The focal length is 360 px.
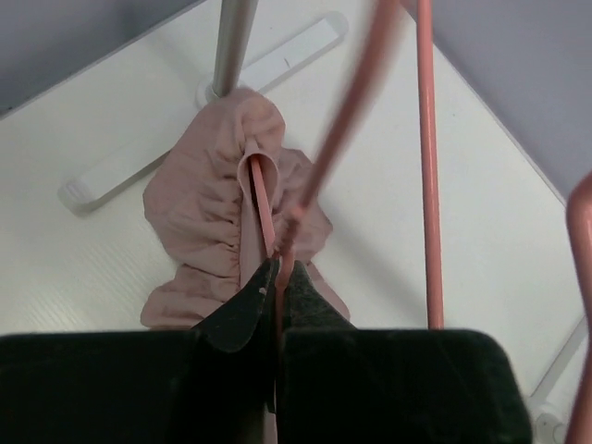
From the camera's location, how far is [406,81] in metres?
0.47

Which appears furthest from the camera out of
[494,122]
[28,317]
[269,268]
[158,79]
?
[494,122]

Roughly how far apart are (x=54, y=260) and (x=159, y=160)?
5.50 inches

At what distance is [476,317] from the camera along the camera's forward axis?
1.448ft

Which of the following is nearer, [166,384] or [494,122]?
[166,384]

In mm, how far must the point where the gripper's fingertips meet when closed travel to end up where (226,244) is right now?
193

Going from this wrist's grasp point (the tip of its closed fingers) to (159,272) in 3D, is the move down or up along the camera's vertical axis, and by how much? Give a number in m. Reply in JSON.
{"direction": "down", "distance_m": 0.030}

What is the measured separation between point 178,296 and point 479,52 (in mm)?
466

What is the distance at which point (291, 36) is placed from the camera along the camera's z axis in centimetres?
44.3

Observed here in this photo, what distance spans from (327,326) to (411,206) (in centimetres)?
39.0

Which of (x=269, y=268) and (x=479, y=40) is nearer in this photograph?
(x=269, y=268)

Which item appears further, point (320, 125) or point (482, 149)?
point (482, 149)

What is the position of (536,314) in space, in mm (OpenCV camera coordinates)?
(307, 113, 463)

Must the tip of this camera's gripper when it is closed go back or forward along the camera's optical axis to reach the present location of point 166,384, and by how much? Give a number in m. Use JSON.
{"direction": "back", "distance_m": 0.114}

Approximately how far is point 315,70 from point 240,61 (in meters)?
0.16

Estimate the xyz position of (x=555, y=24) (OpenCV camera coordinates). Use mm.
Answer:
(274, -216, 382)

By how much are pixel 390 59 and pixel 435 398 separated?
488 millimetres

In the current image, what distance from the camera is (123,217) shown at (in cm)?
36.6

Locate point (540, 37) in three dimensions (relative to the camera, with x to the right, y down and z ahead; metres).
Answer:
(0.270, -0.211, 0.399)

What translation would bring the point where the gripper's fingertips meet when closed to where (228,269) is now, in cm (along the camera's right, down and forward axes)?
(-5.9, 2.3, 18.4)

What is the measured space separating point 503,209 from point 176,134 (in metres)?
0.42

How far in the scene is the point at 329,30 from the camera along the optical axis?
441 millimetres

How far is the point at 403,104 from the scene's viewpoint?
0.47m

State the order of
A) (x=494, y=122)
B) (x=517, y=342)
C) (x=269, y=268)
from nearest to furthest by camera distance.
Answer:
(x=269, y=268) < (x=517, y=342) < (x=494, y=122)

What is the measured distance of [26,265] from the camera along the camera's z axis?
33.9 centimetres

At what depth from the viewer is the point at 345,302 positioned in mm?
405

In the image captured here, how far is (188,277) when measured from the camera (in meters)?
0.35
